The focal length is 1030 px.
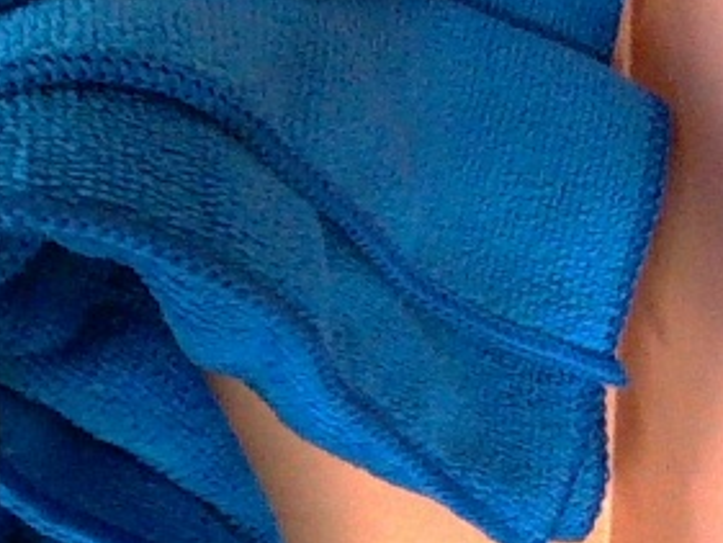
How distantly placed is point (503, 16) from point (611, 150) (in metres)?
0.039

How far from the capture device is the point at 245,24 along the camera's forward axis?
17.6cm

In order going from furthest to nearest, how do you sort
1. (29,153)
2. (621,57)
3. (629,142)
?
(621,57), (629,142), (29,153)

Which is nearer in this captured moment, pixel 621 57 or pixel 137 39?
pixel 137 39

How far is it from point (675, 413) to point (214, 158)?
0.126 meters

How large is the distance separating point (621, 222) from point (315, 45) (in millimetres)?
80

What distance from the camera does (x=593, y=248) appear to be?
0.732 ft

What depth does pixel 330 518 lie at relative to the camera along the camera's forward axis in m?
0.245

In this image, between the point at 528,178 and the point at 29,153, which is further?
the point at 528,178

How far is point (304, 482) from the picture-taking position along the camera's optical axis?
0.243 meters

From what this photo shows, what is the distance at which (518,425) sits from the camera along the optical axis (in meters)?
0.220

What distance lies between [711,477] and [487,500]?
46 mm

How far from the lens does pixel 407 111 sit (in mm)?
210

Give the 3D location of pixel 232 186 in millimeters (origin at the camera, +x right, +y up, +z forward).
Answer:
(-20, 14, 161)

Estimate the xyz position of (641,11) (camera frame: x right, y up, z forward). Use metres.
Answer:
(0.069, 0.064, 0.249)

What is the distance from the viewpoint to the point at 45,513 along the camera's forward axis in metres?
0.167

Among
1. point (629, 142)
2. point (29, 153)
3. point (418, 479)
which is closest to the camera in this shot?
point (29, 153)

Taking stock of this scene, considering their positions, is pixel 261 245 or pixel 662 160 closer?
pixel 261 245

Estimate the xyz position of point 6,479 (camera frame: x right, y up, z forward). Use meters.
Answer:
(-0.056, -0.033, 0.163)

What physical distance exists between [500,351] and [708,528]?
0.055 metres

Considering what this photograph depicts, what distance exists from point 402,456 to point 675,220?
3.32 inches

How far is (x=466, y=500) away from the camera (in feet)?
0.693

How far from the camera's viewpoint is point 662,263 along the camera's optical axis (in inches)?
9.41
